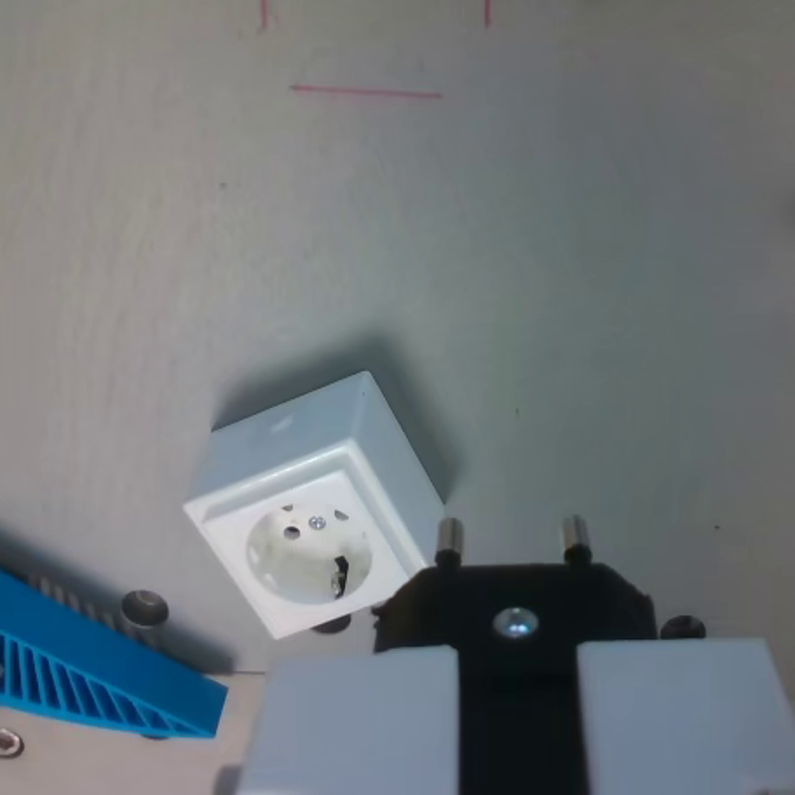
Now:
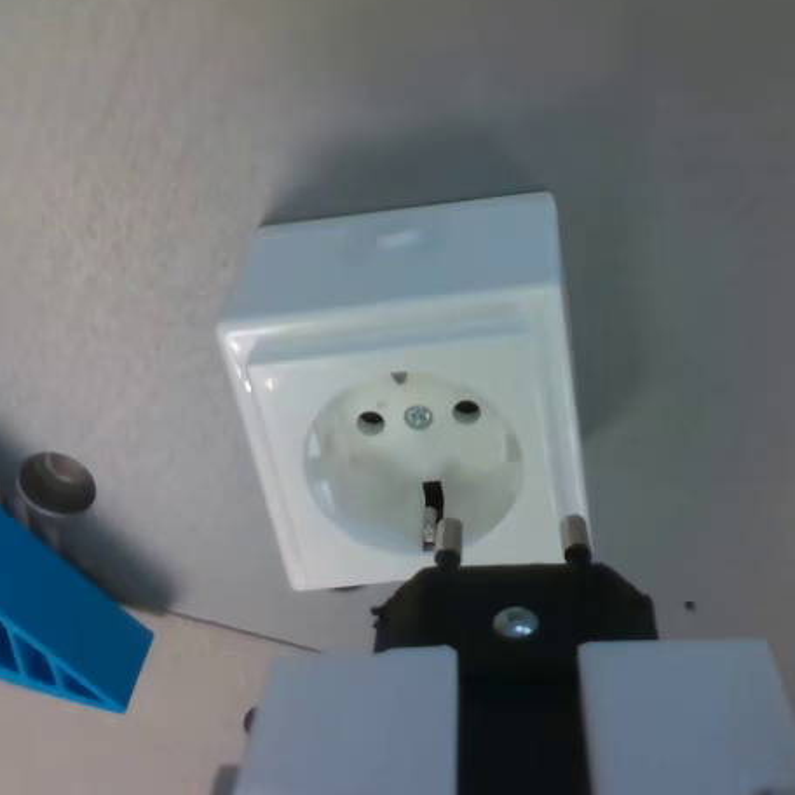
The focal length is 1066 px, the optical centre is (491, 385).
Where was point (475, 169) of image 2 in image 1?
[320, 369]
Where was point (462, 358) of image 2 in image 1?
[313, 491]
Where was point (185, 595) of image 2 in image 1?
[242, 659]
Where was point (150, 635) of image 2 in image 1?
[226, 688]
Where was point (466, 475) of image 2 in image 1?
[354, 550]
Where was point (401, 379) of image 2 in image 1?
[289, 508]
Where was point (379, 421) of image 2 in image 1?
[296, 530]
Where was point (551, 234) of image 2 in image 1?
[359, 402]
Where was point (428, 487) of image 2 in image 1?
[338, 560]
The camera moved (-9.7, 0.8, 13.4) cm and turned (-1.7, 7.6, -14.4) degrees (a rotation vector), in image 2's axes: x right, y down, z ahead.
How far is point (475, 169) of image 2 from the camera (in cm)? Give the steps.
Match in image 1: (320, 369)
Lens distortion: small
Corrected for the turn = (320, 369) rotated by (1.7, -7.6, 14.4) degrees = (186, 275)
Shift in x = 186 - 475 = -289 px
Pixels from centre = 186 - 491 = -305 px
Depth = (focal length · move right - pixels from centre · move ahead) / shift = (1066 · (-9.7) - (-305) · 13.4) / (-289) = (-10340.2 - (-4087)) / (-289) = -6253.2 / (-289) = 21.6 cm
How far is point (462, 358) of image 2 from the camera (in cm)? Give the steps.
Match in image 1: (313, 491)
Lens distortion: small
Corrected for the turn = (313, 491) rotated by (1.7, -7.6, 14.4) degrees = (148, 395)
Shift in x = 148 - 462 = -314 px
Pixels from centre = 148 - 491 = -343 px
Depth = (focal length · move right - pixels from centre · move ahead) / shift = (1066 · (-9.7) - (-343) · 13.4) / (-314) = (-10340.2 - (-4596.2)) / (-314) = -5744 / (-314) = 18.3 cm
